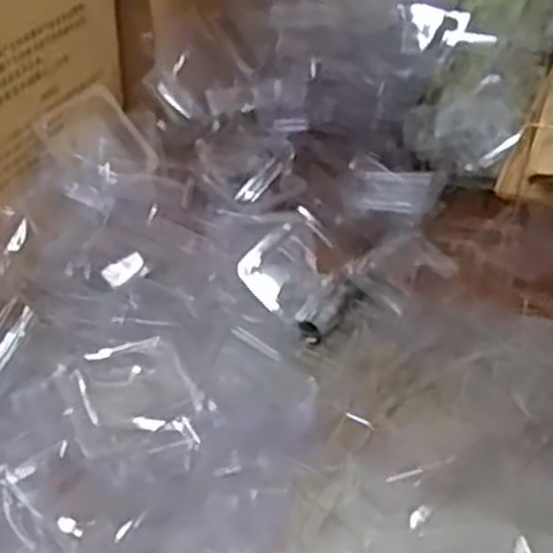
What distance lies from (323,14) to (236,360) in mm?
421

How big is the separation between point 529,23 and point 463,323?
35.0 centimetres

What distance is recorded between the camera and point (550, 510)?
56.7cm

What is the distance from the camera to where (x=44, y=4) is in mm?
712

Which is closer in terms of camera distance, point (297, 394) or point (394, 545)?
point (394, 545)

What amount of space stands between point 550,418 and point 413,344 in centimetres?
11.2

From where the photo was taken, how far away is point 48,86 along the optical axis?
739mm

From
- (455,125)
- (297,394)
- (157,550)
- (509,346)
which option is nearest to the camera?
(157,550)

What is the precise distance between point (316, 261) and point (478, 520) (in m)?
0.28

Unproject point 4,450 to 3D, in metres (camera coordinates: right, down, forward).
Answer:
(-0.169, 0.108, 0.537)

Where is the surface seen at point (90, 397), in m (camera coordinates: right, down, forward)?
(-0.128, 0.082, 0.594)

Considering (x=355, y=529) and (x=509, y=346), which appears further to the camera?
(x=509, y=346)

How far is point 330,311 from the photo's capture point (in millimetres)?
717

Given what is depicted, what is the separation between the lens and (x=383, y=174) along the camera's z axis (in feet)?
2.99

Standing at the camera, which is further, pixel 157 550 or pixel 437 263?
pixel 437 263

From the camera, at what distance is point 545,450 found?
602 mm

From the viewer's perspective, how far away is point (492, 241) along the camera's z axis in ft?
2.67

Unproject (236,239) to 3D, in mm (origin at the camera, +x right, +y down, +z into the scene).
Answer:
(-35, -33, 752)

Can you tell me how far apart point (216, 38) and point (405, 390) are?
45.0 centimetres

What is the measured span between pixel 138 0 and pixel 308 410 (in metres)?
0.44

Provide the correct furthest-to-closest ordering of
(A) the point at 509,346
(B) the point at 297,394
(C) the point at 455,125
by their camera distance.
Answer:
(C) the point at 455,125, (A) the point at 509,346, (B) the point at 297,394

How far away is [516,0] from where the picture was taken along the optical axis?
0.89 m

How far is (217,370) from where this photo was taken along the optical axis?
0.61 meters
